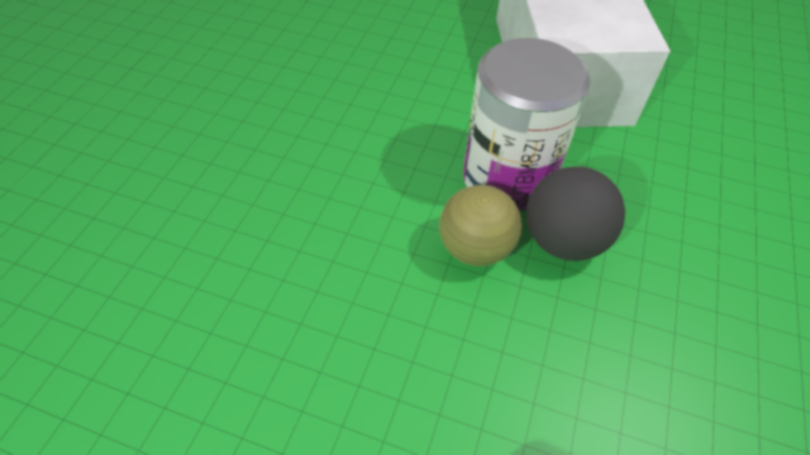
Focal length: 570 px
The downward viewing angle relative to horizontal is 54 degrees.
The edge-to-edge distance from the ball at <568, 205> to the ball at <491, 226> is 0.6 centimetres.
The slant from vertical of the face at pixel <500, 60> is 90 degrees.
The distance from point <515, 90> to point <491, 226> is 8.8 centimetres.
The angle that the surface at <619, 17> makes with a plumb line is 90 degrees.
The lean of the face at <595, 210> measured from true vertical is 56 degrees.
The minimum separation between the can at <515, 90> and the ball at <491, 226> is 1.1 centimetres.
